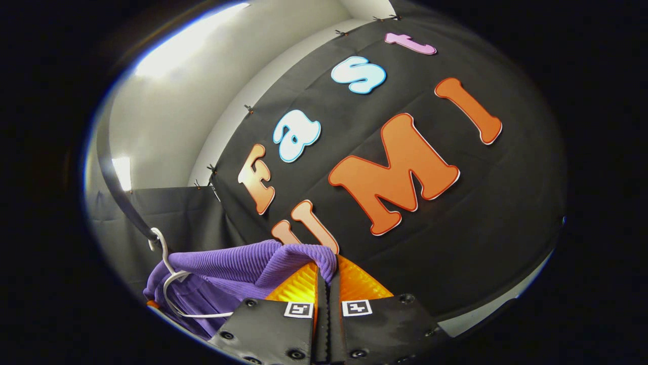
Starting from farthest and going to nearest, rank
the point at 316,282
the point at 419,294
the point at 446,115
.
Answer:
the point at 419,294
the point at 446,115
the point at 316,282

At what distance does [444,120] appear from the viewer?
1.384 ft

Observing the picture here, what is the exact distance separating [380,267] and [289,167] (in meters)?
0.604

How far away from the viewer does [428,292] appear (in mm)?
508

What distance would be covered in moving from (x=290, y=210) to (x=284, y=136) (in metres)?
0.380

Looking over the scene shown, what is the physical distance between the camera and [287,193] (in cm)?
66.5

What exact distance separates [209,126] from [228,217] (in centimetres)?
157.8

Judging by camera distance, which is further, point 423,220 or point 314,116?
point 314,116

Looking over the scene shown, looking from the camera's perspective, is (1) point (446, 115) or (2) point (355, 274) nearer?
(2) point (355, 274)

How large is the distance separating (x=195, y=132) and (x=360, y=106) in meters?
2.001

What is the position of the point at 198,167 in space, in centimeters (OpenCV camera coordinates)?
(-164.7, -28.8, 161.8)

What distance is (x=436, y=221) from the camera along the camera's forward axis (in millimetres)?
455

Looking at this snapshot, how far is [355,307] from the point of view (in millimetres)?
60

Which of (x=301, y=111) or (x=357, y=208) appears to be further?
(x=301, y=111)

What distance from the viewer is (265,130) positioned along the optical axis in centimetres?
77.4

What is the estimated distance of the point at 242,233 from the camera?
0.810 m

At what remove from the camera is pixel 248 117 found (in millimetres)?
857

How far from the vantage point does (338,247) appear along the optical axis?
58.5 cm

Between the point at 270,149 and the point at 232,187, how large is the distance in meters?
0.363

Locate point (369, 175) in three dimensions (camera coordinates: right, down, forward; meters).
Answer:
(0.145, -0.044, 0.529)

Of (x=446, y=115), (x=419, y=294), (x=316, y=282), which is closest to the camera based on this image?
(x=316, y=282)

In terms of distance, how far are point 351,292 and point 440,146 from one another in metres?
0.560

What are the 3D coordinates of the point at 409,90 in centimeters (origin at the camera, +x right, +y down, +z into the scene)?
(33.0, -42.8, 47.0)
